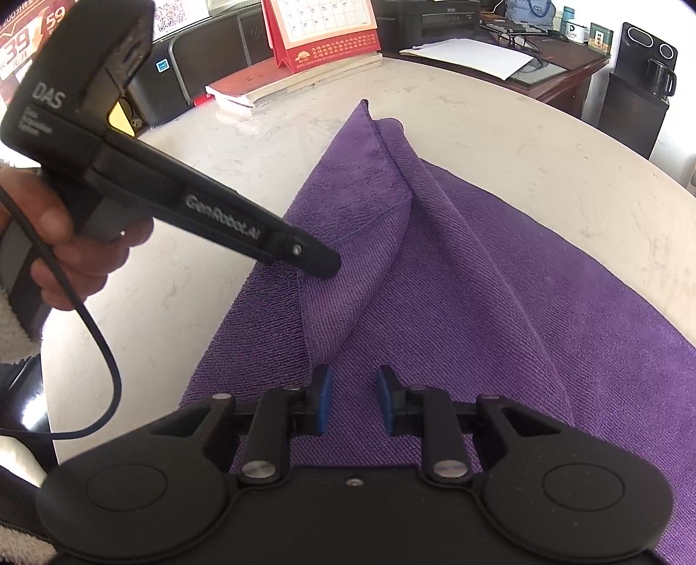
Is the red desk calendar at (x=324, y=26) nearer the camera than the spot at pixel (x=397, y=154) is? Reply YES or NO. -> NO.
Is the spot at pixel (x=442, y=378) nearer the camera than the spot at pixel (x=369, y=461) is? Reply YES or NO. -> NO.
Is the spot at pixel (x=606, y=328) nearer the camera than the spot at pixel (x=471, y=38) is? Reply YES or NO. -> YES.
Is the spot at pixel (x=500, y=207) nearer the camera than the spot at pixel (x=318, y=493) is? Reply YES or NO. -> NO.
